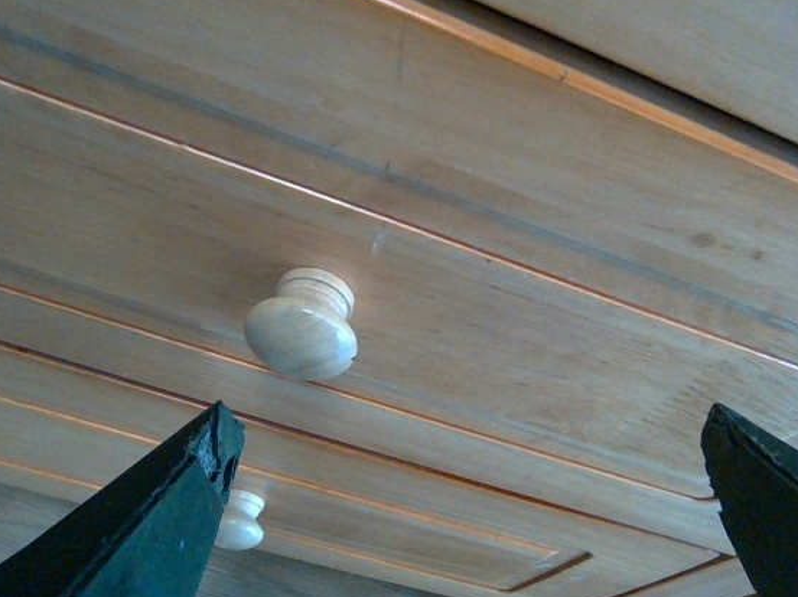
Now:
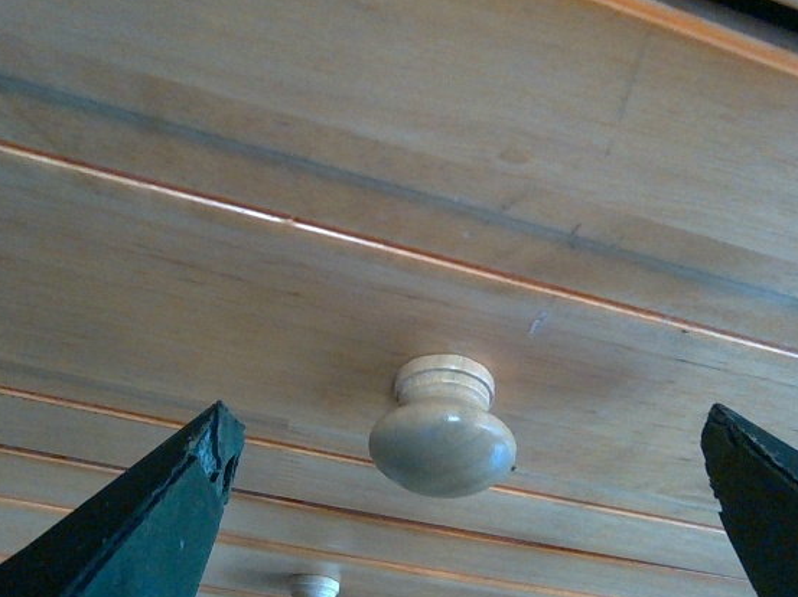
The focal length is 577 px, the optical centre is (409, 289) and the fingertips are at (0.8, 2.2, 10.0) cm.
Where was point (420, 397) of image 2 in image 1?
[285, 295]
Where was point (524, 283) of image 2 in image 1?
[361, 209]
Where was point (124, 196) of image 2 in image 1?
[65, 118]
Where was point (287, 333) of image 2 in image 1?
[192, 241]
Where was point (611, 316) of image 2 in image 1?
[430, 243]
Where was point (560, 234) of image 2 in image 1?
[378, 170]
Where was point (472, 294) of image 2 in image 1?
[324, 216]
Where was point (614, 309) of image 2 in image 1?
[431, 236]
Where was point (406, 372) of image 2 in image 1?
[282, 280]
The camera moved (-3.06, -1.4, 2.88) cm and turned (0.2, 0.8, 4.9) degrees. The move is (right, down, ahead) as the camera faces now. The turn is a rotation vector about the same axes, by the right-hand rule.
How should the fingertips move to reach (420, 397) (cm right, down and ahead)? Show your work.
In image 1: (285, 295)
Lens distortion: small
Without the rotation = (285, 295) rotated by (-0.2, -0.8, -4.9) degrees = (278, 308)
Shift in x = 278 - 420 = -142 px
Pixels from centre = 278 - 409 = -131 px
Depth = (focal length · move right - pixels from centre · move ahead) / shift = (577 · (-3.06) - (-131) · 2.88) / (-142) = (-1765.62 - (-377.28)) / (-142) = -1388.34 / (-142) = 9.8 cm
Right of the camera = (x - centre x) · depth / focal length = (420 - 409) · 9.8 / 577 = 0.2 cm
Down from the camera = (y - centre y) · depth / focal length = (397 - 289) · 9.8 / 577 = 1.8 cm
From the fingertips = (right, down, depth) - fingertips = (0.2, 1.8, 9.8) - (0.8, 2.2, 10.0) = (-0.6, -0.4, -0.2) cm
Between the fingers? yes
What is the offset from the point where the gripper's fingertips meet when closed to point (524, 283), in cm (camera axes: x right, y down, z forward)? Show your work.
In image 1: (361, 209)
Lens distortion: small
Without the rotation = (361, 209) rotated by (-0.2, -0.8, -4.9) degrees = (346, 216)
Shift in x = 346 - 524 = -178 px
Pixels from centre = 346 - 409 = -63 px
Depth = (focal length · move right - pixels from centre · move ahead) / shift = (577 · (-3.06) - (-63) · 2.88) / (-178) = (-1765.62 - (-181.44)) / (-178) = -1584.18 / (-178) = 8.9 cm
Right of the camera = (x - centre x) · depth / focal length = (524 - 409) · 8.9 / 577 = 1.8 cm
Down from the camera = (y - centre y) · depth / focal length = (283 - 289) · 8.9 / 577 = -0.1 cm
From the fingertips = (right, down, depth) - fingertips = (1.8, -0.1, 8.9) - (0.8, 2.2, 10.0) = (1.0, -2.3, -1.1) cm
Between the fingers? no
